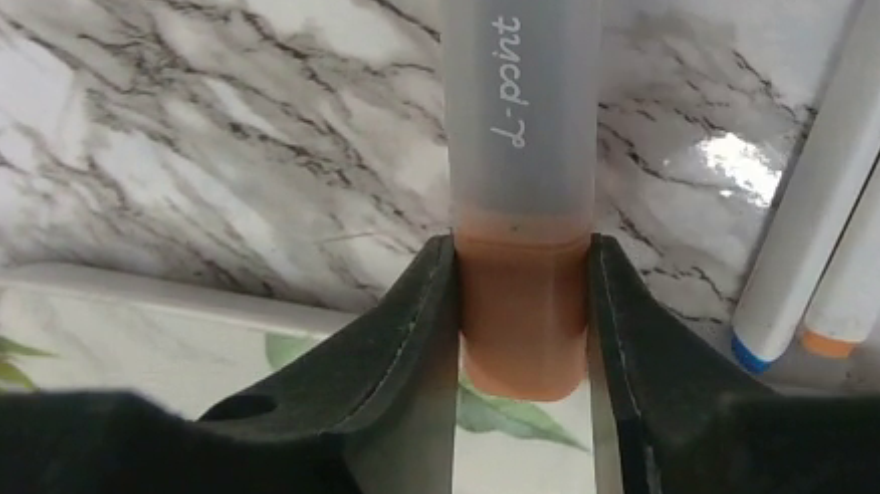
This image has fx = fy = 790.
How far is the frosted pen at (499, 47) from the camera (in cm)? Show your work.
Actual span ~ 2.2 cm
Opposite edges: (445, 47), (597, 47)
Apparent span = 597 - 445 = 152 px
Depth = focal length * actual span / apparent span = 790 * 2.2 / 152 = 11.4 cm
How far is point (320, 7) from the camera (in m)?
0.157
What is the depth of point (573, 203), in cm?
12.6
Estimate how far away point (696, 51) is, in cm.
14.7
